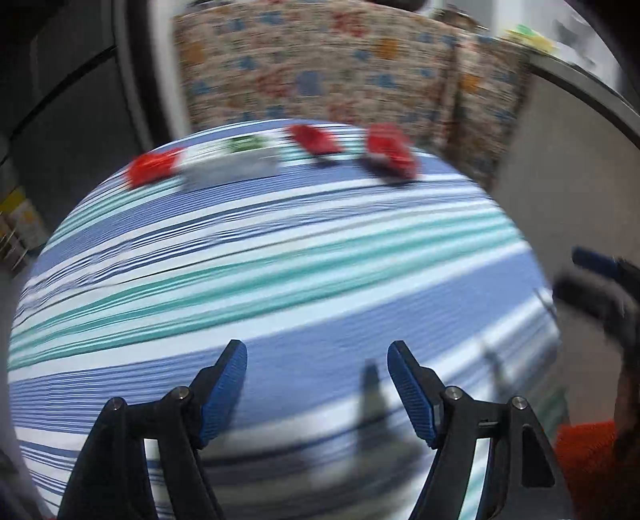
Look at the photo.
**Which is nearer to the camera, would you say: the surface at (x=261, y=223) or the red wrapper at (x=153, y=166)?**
The surface at (x=261, y=223)

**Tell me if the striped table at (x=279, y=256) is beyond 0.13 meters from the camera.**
Yes

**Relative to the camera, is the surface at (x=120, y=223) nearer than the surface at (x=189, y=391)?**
No

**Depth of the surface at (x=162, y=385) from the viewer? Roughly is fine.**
Around 0.12 meters

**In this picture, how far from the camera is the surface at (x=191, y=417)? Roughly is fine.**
Around 0.06 meters

